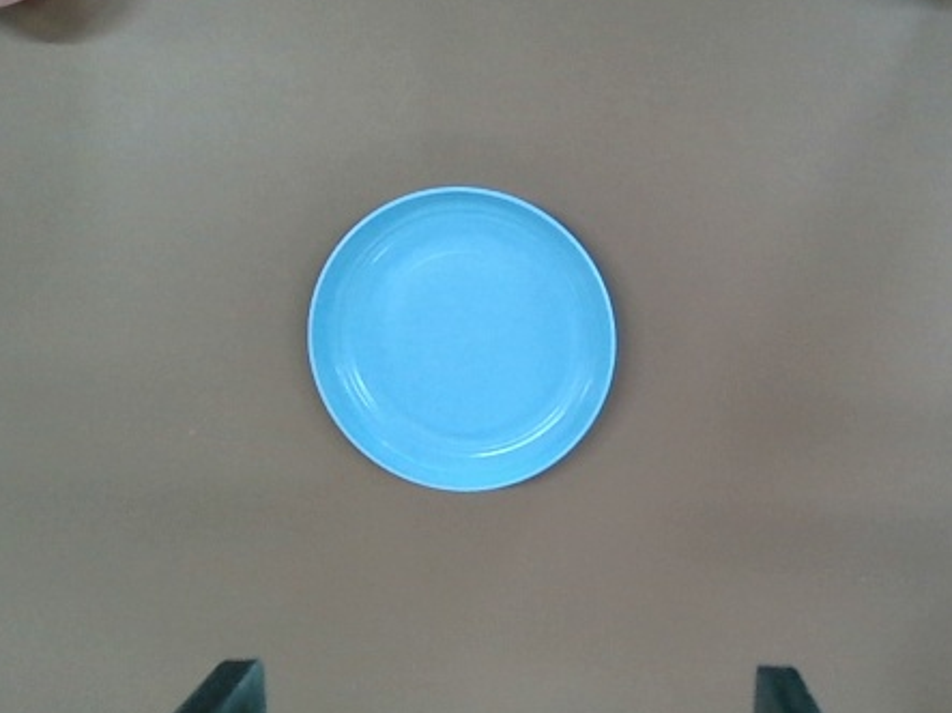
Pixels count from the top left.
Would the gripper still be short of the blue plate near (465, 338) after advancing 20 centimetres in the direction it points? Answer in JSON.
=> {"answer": true}
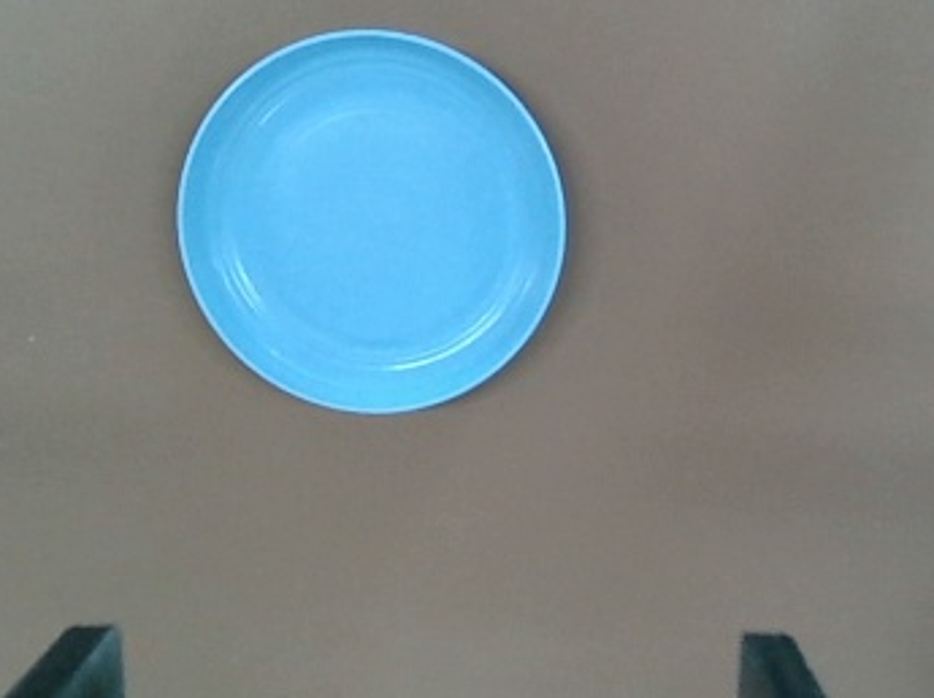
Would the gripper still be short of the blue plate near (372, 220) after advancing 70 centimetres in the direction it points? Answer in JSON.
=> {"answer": false}
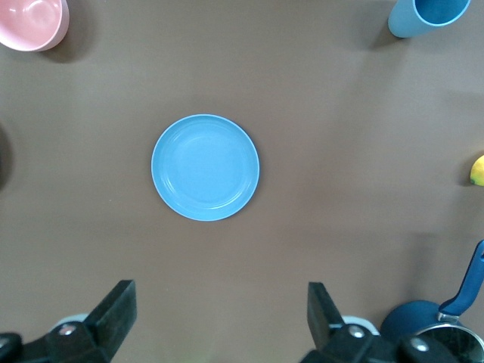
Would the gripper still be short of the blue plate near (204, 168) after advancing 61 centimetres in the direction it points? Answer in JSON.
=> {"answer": false}
